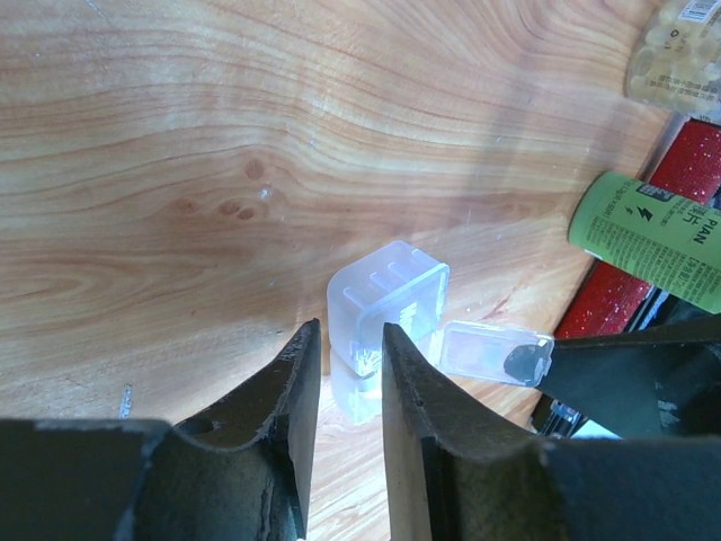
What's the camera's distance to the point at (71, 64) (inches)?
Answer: 3.1 inches, roughly.
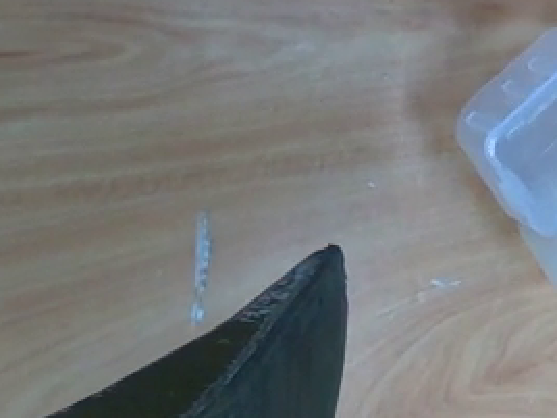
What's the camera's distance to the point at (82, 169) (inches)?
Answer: 6.7 inches, roughly.
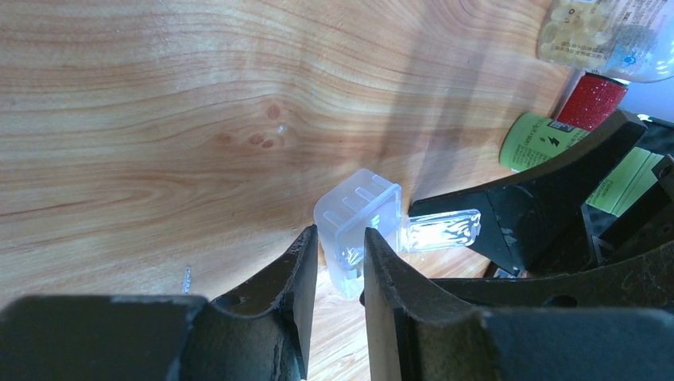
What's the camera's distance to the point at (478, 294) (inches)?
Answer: 4.8 inches, roughly.
